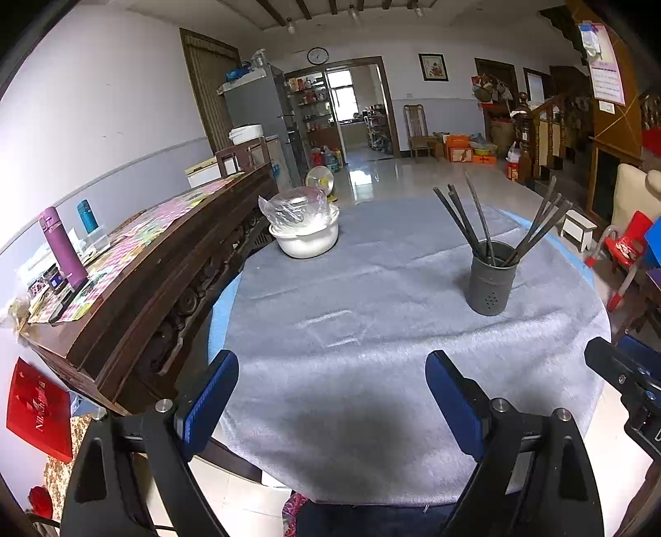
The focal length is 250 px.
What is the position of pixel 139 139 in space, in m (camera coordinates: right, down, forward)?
(-1.274, -0.972, 1.141)

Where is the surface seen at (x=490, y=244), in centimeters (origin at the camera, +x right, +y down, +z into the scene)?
(25.1, -6.0, 33.3)

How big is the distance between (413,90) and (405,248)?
14.164ft

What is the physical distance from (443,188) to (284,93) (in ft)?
7.361

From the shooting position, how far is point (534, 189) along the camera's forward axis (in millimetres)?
2031

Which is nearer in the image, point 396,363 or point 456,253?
point 396,363

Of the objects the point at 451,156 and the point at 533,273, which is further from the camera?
the point at 451,156

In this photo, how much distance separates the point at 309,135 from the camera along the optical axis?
375.8 cm

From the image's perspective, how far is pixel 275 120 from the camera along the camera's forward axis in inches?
92.04

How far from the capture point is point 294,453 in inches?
9.80

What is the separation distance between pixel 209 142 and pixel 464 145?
3643 mm

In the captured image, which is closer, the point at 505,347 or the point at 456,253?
the point at 505,347

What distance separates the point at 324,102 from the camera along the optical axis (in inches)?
139.12

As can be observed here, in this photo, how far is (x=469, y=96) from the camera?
301.6cm

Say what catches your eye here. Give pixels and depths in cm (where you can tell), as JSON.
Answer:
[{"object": "dark grey perforated utensil holder", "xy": [491, 281], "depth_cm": 31.0}, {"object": "white stool", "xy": [578, 227]}, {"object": "dark wooden sideboard", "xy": [136, 269], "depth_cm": 33.5}]

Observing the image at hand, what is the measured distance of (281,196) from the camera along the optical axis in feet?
1.849

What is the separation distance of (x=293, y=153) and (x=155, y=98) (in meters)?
1.677

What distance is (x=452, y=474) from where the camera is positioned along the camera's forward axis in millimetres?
185
